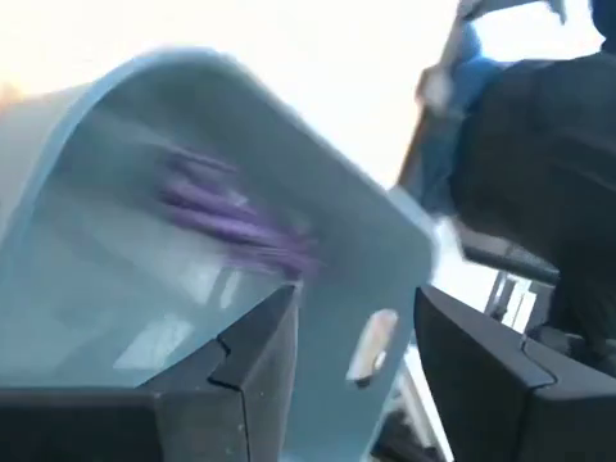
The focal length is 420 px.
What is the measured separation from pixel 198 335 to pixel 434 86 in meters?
0.270

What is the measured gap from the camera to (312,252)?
0.816 feet

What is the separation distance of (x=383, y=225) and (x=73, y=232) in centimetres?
14.0

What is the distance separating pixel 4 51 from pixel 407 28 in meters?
0.253

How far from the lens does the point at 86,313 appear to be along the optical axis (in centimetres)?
16.8

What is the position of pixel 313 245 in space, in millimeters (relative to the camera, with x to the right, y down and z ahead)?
(4, 9, 245)

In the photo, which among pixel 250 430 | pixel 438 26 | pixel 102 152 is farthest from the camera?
pixel 438 26

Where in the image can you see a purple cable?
(229, 220)

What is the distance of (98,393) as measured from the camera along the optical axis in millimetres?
37

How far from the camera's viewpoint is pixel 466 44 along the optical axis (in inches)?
15.04

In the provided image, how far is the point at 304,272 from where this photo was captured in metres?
0.252

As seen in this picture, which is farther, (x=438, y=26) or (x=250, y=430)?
(x=438, y=26)

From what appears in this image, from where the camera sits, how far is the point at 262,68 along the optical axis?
204 millimetres

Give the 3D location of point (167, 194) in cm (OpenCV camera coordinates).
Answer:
(-6.0, -1.6, 18.1)

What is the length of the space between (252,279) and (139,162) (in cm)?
9.4

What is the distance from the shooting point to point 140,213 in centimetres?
17.4

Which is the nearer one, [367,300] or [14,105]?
[14,105]

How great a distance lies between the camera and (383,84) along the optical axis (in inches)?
11.48
